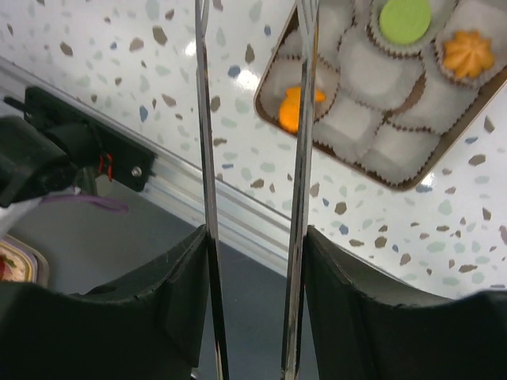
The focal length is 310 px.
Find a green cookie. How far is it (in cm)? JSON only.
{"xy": [405, 19], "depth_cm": 27.8}
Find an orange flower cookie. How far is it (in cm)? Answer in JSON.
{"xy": [469, 55], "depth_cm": 27.1}
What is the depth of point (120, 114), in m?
0.414
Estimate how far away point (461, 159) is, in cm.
33.6
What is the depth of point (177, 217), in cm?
46.6
